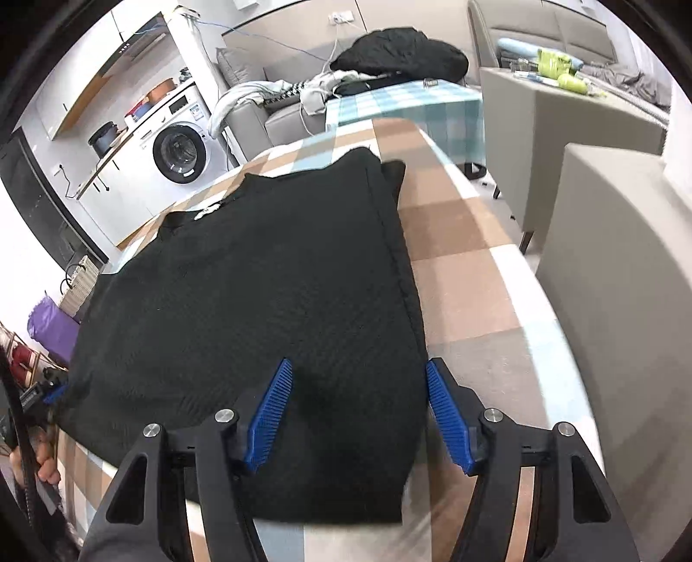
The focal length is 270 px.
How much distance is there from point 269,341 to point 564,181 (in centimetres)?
28.6

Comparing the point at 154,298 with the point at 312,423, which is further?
the point at 154,298

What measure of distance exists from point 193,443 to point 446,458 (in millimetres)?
109

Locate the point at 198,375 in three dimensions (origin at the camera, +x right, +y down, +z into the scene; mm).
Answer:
(-110, 58, 157)

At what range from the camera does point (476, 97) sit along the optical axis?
2.325 ft

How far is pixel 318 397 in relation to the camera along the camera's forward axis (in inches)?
5.06

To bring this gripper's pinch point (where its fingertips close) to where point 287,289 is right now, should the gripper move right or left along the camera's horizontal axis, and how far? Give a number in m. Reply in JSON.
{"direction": "left", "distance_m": 0.046}

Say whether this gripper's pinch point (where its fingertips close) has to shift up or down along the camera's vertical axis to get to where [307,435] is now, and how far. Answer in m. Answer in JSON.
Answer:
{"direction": "down", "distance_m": 0.035}

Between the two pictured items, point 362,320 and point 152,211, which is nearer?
point 362,320

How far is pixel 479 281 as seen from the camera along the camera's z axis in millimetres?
158

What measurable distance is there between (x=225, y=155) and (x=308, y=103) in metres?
0.940

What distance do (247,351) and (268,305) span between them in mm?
36

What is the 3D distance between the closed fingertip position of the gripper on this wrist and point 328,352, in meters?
0.021

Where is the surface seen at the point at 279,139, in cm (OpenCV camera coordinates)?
(-50.7, -106.6, 152.5)

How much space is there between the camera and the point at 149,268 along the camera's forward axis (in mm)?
272

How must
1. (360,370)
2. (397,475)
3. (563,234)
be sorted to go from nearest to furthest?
(397,475) < (360,370) < (563,234)

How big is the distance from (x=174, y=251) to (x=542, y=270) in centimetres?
45.6

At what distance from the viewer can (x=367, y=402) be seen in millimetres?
122

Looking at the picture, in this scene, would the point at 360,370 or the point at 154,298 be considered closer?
the point at 360,370

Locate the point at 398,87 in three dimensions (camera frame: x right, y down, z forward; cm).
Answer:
(25.6, -116.1, 111.2)

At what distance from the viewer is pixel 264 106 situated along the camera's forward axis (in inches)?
57.61

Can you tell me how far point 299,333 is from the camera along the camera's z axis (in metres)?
0.155

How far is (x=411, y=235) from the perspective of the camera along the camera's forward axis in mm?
201

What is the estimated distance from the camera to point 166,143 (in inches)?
63.21

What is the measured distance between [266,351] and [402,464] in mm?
103

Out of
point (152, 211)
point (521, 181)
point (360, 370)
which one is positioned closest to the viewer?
point (360, 370)

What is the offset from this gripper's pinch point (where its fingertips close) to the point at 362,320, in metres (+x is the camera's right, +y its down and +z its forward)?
(0.005, -0.021, 0.020)
